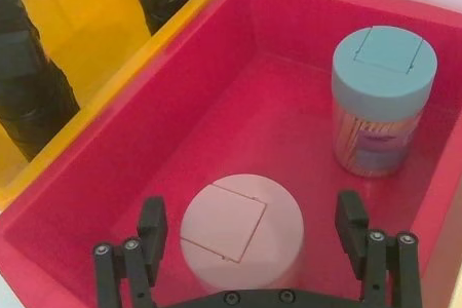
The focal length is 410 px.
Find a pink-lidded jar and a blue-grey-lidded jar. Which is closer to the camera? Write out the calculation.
Pink-lidded jar: at (241, 232), depth ≈ 15.6 cm
Blue-grey-lidded jar: at (384, 93), depth ≈ 18.7 cm
Comparison: 15.6 < 18.7
Closer: pink-lidded jar
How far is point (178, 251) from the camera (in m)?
0.248
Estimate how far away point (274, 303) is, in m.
0.112
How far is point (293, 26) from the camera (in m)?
0.294
